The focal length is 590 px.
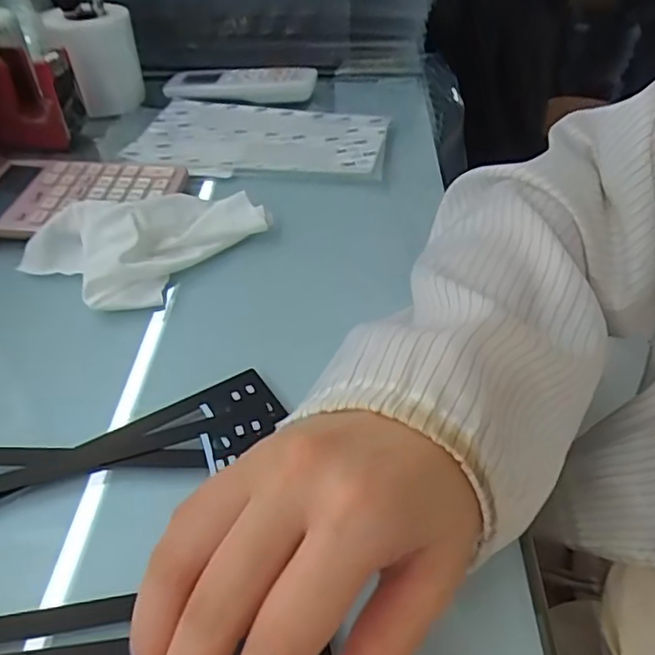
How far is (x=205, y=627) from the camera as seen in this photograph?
162 mm

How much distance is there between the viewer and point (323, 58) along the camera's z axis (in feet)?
2.321

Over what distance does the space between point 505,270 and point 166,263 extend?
233mm

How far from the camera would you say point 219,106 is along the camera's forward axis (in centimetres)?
62.6

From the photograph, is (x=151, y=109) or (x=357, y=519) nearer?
(x=357, y=519)

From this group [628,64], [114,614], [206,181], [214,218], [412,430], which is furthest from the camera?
[628,64]

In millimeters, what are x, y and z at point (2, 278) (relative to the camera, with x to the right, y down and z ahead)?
(-226, -34, 414)

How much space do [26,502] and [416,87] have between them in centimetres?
56.6

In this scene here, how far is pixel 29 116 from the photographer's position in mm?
549

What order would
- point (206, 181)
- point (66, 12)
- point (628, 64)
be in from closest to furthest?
point (206, 181)
point (66, 12)
point (628, 64)

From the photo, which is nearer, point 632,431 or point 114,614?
point 114,614

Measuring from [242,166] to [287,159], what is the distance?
4.1cm

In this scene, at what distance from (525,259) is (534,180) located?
0.063 m

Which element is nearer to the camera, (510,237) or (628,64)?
(510,237)

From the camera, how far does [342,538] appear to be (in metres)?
0.161

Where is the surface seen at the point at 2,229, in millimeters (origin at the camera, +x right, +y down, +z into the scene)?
(-238, -72, 436)

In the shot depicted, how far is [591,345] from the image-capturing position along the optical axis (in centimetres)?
25.6

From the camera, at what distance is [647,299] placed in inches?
12.20

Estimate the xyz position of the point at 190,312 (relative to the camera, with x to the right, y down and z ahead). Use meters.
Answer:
(-0.104, -0.012, 0.454)

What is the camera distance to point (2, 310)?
1.385 ft

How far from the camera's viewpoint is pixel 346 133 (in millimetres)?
559

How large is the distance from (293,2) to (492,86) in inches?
16.04

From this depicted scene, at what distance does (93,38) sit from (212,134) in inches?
6.42
